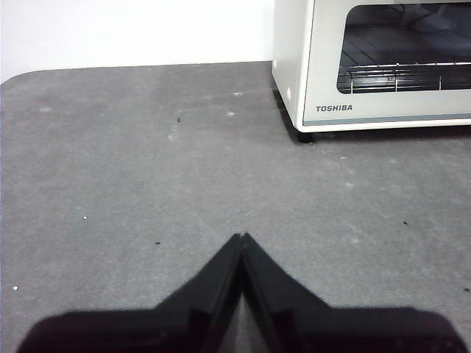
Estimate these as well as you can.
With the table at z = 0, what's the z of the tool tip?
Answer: The tool tip's height over the table is 113 millimeters.
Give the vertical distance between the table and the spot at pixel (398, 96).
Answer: Relative to the table, the height of the spot at pixel (398, 96) is 63 millimeters.
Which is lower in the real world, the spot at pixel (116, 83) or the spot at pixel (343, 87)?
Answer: The one that's lower is the spot at pixel (116, 83).
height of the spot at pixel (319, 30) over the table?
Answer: Relative to the table, the height of the spot at pixel (319, 30) is 135 millimeters.
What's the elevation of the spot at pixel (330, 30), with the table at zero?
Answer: Relative to the table, the height of the spot at pixel (330, 30) is 134 millimeters.
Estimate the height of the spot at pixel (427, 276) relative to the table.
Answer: Relative to the table, the height of the spot at pixel (427, 276) is 0 millimeters.
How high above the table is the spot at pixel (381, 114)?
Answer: Measured up from the table, the spot at pixel (381, 114) is at 41 millimeters.
